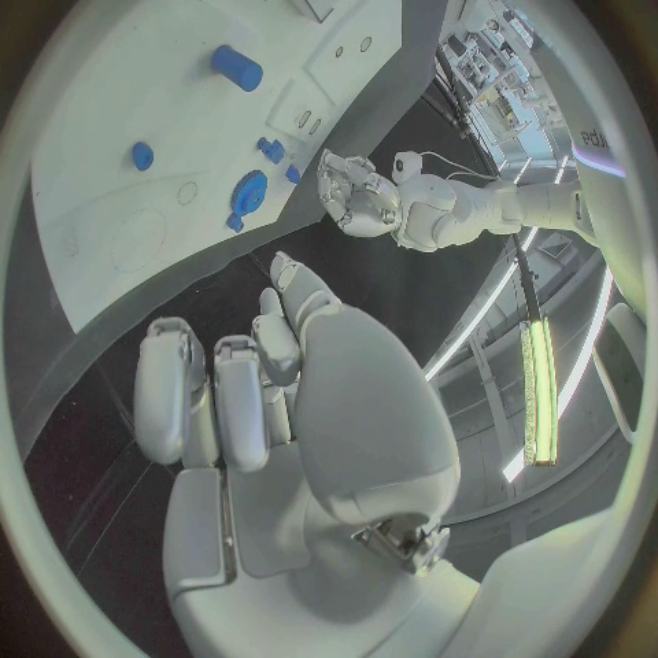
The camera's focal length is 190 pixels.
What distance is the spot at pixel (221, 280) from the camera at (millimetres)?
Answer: ~744 mm
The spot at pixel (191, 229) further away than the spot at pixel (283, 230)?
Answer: nope
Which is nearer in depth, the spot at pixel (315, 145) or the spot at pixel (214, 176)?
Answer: the spot at pixel (214, 176)
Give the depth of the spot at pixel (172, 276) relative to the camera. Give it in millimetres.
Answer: ~206 mm
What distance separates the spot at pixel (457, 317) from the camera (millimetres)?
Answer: ~1111 mm
